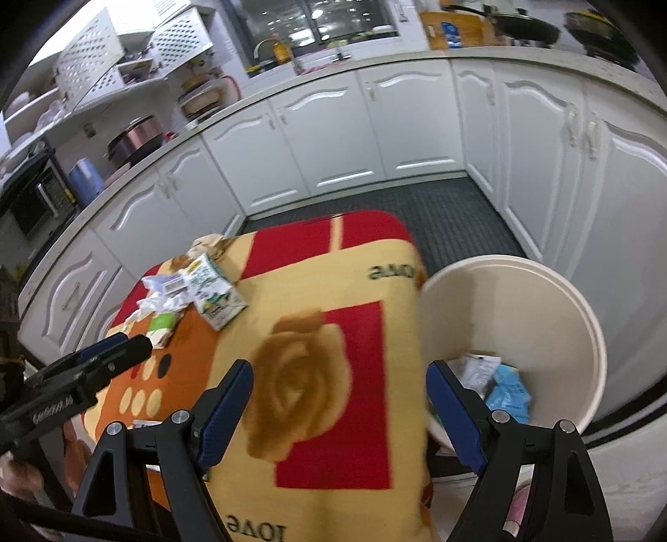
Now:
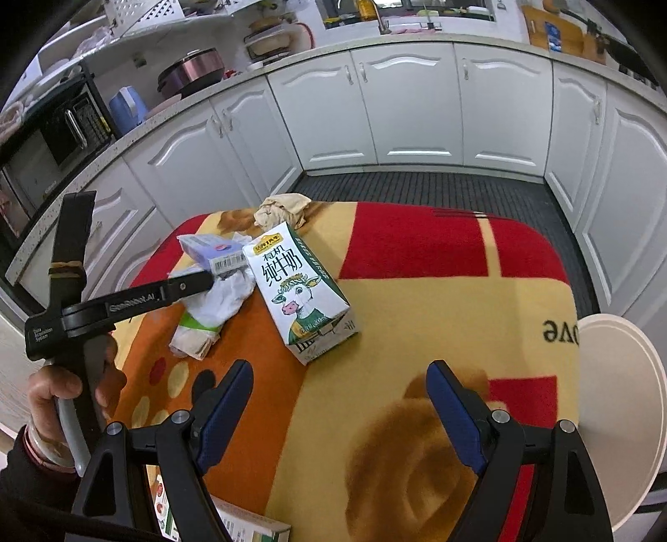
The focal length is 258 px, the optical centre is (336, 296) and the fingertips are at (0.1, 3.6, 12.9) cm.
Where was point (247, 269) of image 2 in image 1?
[188, 288]
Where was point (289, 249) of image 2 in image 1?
[205, 266]
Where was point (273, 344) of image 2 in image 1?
[203, 326]
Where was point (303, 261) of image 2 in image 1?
[212, 271]
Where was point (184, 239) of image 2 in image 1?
[146, 279]
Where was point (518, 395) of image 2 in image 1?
[347, 317]
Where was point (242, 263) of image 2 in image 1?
[184, 285]
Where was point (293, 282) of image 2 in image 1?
[205, 283]
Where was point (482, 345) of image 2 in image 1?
[320, 293]
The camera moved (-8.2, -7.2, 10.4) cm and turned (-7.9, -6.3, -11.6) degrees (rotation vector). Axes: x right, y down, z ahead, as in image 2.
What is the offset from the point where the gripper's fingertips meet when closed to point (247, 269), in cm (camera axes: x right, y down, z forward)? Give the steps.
Same point in image 1: (188, 288)
Lens distortion: too large to triangulate
Estimated depth ≈ 24.1 cm
Right of the camera ≈ -8.6 cm
Down from the camera ≈ -2.6 cm
Offset = (right, down, depth) - fingertips = (-8.6, -2.6, 24.1) - (0.1, 3.6, 12.9) = (-8.7, -6.2, 11.2) cm
Would closing now pinch that exact spot? no
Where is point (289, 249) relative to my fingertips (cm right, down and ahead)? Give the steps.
Same point in image 1: (205, 266)
Lens distortion: too large to triangulate
Estimated depth ≈ 19.8 cm
Right of the camera = (x - centre x) * depth / focal length = (289 - 336) * 19.8 / 258 = -3.6 cm
Down from the camera = (y - centre y) * depth / focal length = (249 - 296) * 19.8 / 258 = -3.6 cm
Offset = (right, down, depth) - fingertips = (-3.6, -3.6, 19.8) - (0.1, 3.6, 12.9) = (-3.7, -7.2, 6.9) cm
Would closing now pinch that exact spot? no
